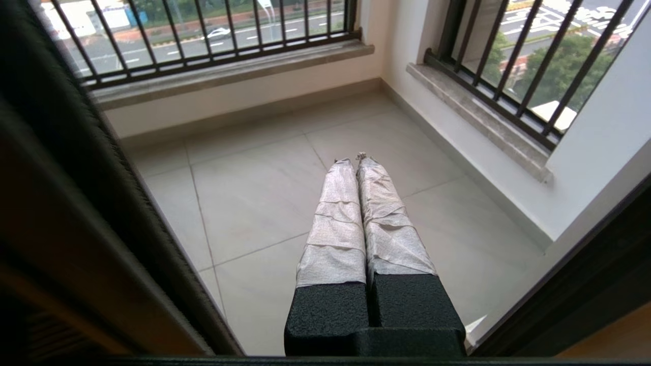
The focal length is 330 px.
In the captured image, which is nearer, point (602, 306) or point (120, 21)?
point (602, 306)

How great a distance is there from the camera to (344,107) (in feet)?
6.395

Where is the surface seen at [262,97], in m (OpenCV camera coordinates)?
(-0.343, -0.510, 1.809)

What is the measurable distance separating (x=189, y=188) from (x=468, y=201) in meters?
1.262

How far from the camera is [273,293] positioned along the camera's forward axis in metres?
1.183

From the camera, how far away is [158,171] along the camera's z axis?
1572mm

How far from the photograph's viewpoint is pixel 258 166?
5.273 feet

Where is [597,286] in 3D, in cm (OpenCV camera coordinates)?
(46.3, 16.2, 55.4)

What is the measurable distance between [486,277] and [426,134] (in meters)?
0.836

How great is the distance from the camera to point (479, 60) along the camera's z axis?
1.501 meters

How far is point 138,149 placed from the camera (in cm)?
167.1

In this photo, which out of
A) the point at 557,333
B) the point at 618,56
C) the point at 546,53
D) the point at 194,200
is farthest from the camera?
the point at 194,200

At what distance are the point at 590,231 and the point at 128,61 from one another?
70.50 inches

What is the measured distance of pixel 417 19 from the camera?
5.223 feet

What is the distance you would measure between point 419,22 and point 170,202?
1436 millimetres

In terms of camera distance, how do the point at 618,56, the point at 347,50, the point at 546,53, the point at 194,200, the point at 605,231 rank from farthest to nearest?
the point at 347,50, the point at 194,200, the point at 546,53, the point at 618,56, the point at 605,231

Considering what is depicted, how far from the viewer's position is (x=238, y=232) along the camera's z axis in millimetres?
1354

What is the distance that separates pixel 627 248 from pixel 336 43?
169.5cm

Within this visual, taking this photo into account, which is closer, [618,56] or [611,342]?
[611,342]

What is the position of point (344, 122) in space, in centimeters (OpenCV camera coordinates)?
(10.4, -38.4, 185.3)

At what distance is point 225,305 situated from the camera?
3.767 feet

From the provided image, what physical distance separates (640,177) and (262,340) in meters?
1.030

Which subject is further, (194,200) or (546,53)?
(194,200)
